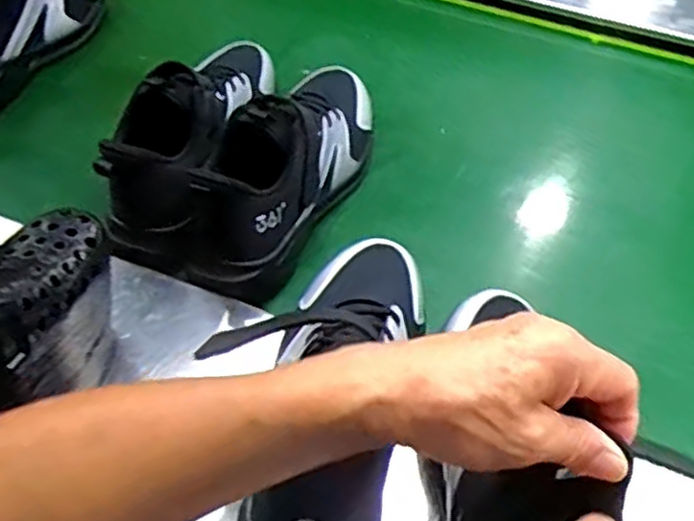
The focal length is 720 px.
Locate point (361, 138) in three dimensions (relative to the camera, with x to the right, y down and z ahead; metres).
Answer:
(0.014, -0.119, 0.708)

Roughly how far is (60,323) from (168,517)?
18.0 cm

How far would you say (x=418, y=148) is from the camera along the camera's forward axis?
80.9 cm

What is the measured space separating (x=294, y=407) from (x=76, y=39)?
2.245 ft

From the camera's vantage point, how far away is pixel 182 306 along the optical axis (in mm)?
585

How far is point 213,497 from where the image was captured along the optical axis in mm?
313

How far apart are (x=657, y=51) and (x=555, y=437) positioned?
2.463 ft

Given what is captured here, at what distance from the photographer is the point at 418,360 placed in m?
0.321

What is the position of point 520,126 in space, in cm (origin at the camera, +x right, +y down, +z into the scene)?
(20.7, -16.0, 85.7)

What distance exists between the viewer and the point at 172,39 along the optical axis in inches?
39.72

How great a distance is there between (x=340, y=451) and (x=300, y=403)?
0.032 m

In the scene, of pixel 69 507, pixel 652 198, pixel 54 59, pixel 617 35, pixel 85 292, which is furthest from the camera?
pixel 617 35

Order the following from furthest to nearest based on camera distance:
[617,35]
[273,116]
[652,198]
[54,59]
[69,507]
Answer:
[617,35]
[54,59]
[652,198]
[273,116]
[69,507]

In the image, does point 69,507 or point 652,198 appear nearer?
point 69,507

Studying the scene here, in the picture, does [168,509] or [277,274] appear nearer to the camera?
[168,509]

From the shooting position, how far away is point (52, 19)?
31.62 inches

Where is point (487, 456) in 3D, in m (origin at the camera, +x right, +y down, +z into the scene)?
(0.062, 0.086, 0.317)

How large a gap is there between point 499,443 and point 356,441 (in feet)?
0.204

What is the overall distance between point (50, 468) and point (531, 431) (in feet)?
0.652

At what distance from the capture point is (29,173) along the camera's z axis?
84.9 centimetres

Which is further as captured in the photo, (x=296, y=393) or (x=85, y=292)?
(x=85, y=292)

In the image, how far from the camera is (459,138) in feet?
2.707

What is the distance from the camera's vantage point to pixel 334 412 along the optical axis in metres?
0.304
